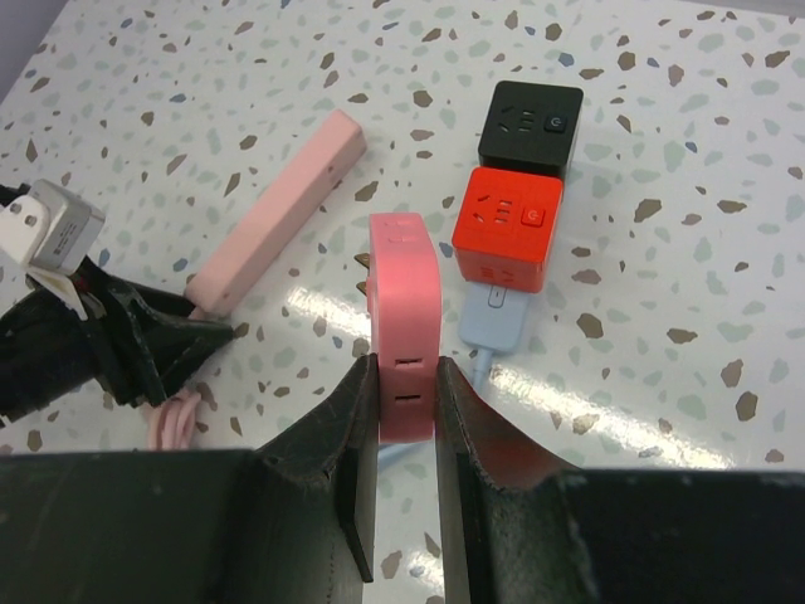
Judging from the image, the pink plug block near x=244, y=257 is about 19.7 cm long.
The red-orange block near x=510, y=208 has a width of 5.9 cm.
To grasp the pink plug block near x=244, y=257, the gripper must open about 4.0 cm.
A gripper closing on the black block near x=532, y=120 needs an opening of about 5.8 cm.
